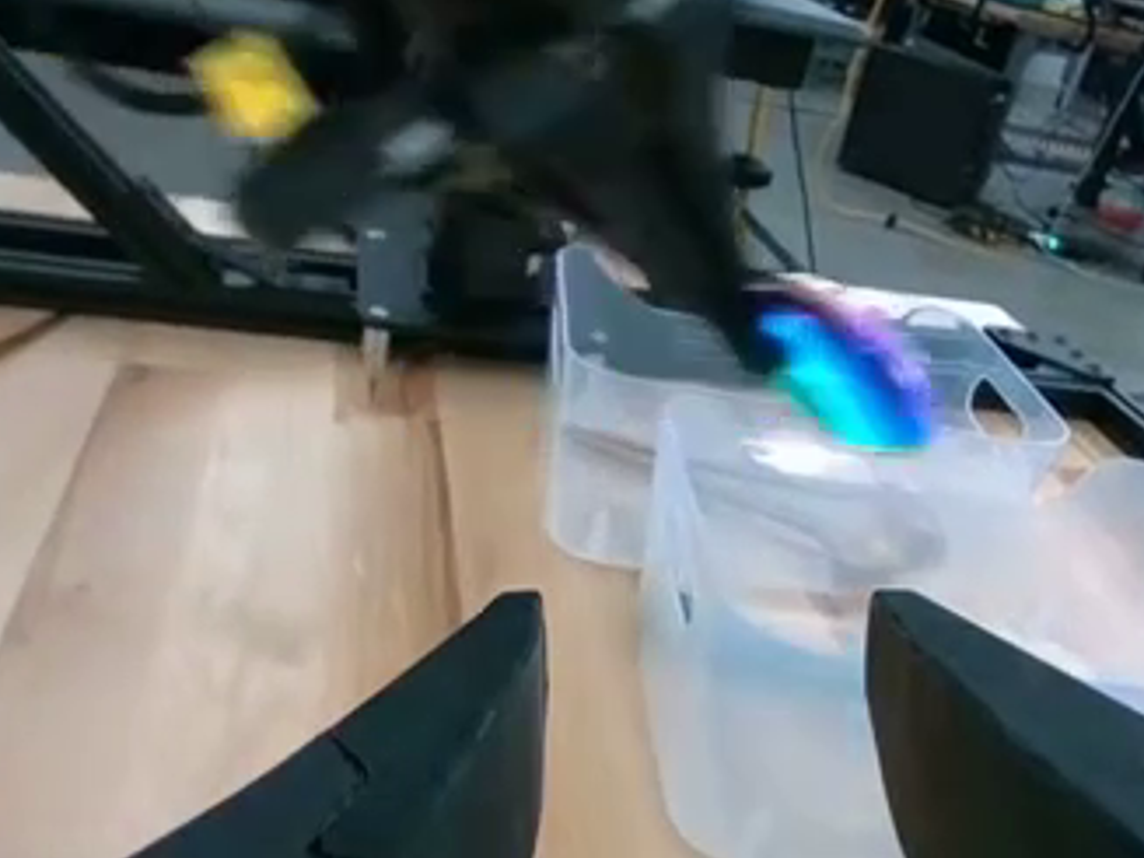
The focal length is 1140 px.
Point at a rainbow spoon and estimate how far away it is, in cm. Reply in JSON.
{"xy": [851, 376], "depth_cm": 27.0}
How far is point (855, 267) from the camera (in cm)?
357.8
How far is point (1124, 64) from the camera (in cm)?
439.2
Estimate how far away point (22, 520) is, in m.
0.381
